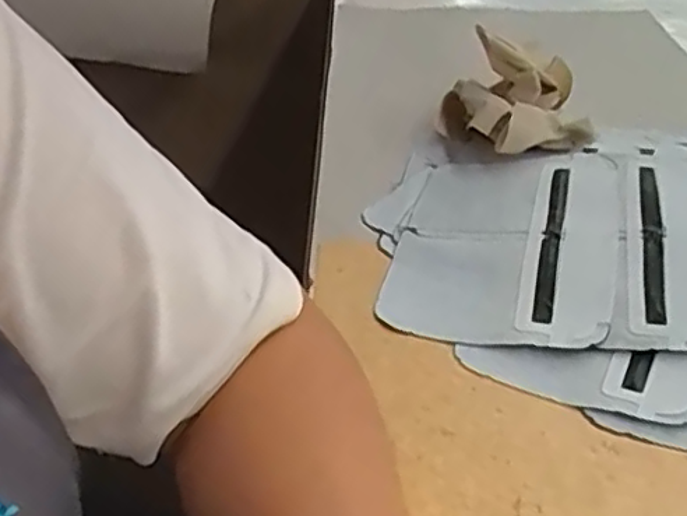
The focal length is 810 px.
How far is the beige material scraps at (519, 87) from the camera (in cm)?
63.4
